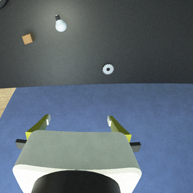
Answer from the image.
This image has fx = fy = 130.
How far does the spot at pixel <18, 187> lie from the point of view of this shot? 418mm
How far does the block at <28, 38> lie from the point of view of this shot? 339mm
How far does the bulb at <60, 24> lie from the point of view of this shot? 331mm
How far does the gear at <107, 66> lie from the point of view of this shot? 463mm
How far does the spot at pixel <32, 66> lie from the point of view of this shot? 425mm
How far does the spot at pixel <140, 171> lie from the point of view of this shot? 78mm
